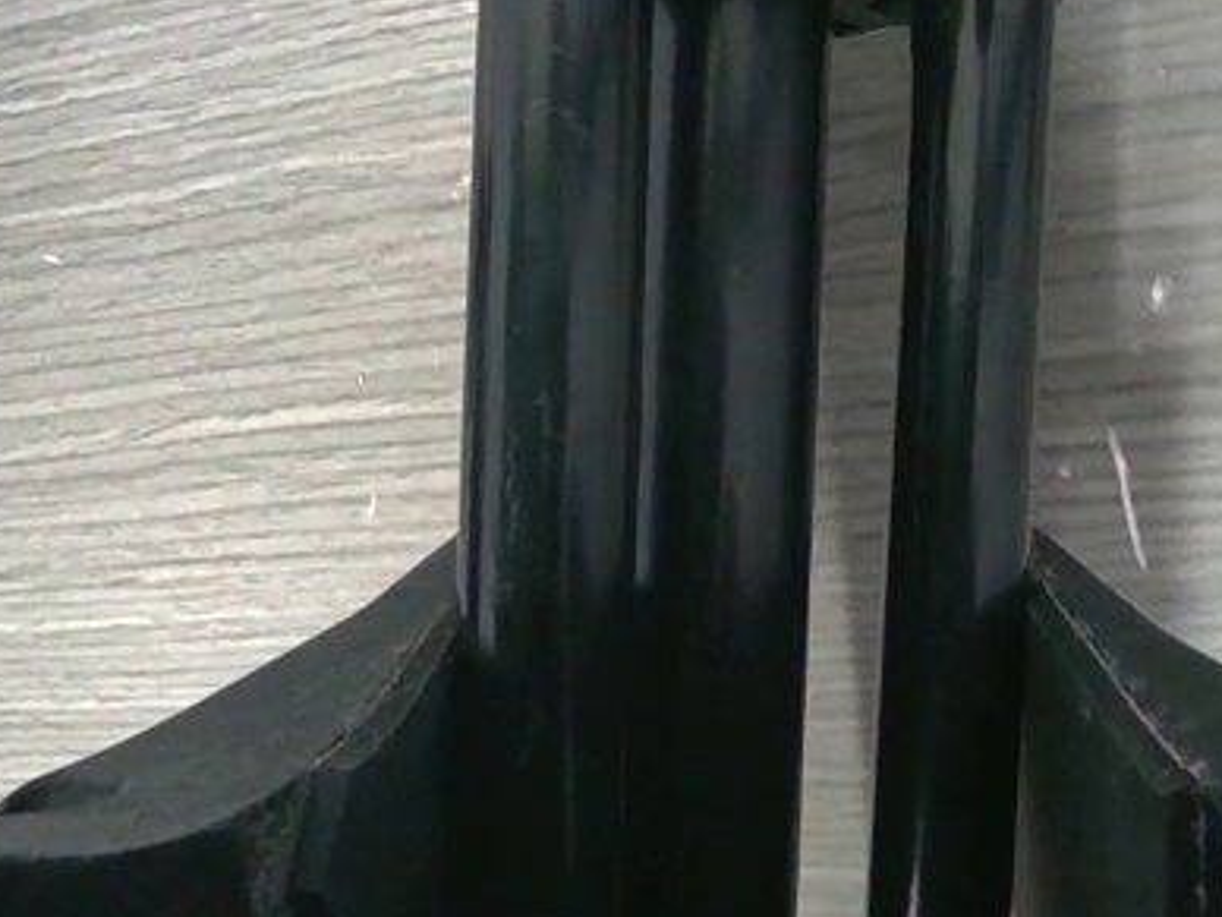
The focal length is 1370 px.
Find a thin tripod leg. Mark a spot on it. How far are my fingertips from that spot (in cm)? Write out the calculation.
Where the fingertips would meet: at (765, 554), depth: about 14.9 cm
Thin tripod leg: at (933, 883), depth: about 11.4 cm
Forward = object depth - fingertip depth = 11.4 - 14.9 = -3.5 cm
Right of the fingertips: about 1.5 cm
Down from the fingertips: about 2.3 cm
Total distance = sqrt(forward^2 + right^2 + down^2) = sqrt((-3.5)^2 + 1.5^2 + 2.3^2) = 4.4 cm
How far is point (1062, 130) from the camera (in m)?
0.161
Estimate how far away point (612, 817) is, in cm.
10.2
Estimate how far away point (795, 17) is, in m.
0.110
